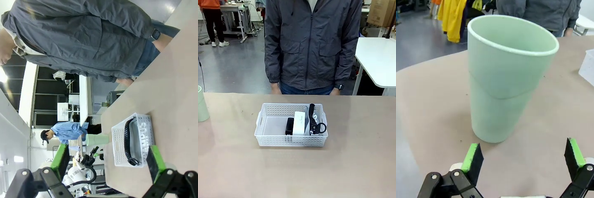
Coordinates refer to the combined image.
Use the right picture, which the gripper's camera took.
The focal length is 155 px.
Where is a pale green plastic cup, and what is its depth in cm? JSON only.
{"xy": [503, 78], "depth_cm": 12.7}
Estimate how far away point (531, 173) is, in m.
0.207
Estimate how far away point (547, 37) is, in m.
0.154
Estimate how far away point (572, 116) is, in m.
0.304
